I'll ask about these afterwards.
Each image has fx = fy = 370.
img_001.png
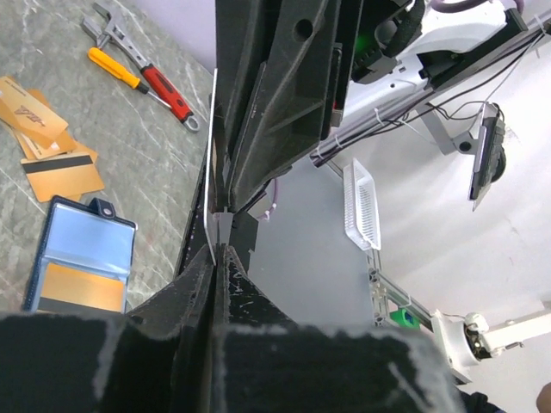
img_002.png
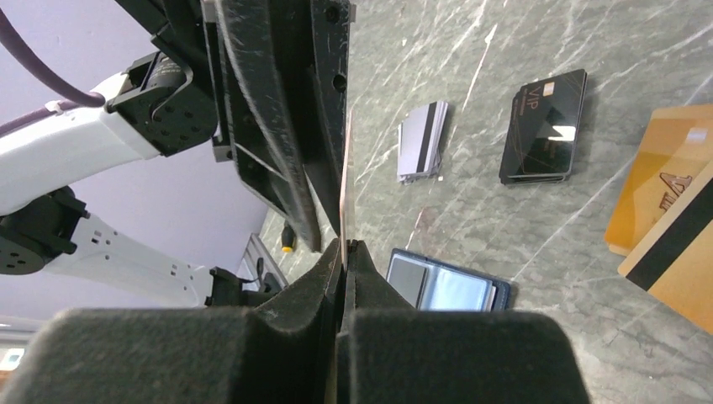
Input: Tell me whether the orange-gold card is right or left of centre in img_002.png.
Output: right
